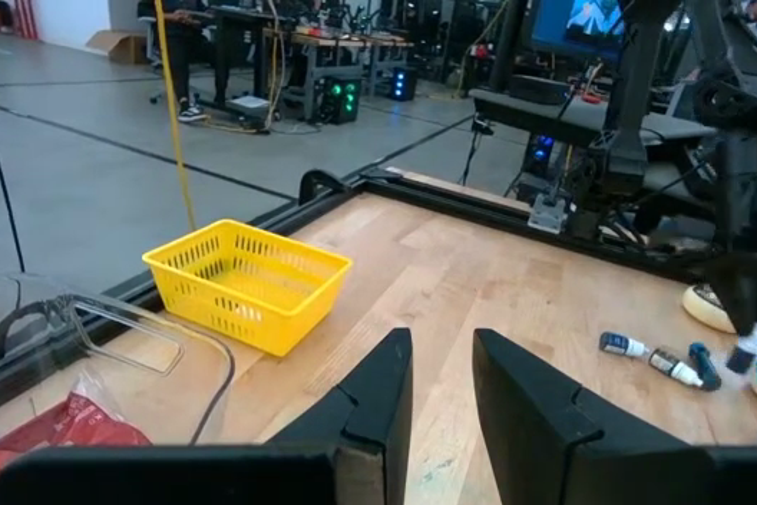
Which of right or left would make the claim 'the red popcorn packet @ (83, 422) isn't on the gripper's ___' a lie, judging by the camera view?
Left.
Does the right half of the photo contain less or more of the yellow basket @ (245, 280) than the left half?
Less.
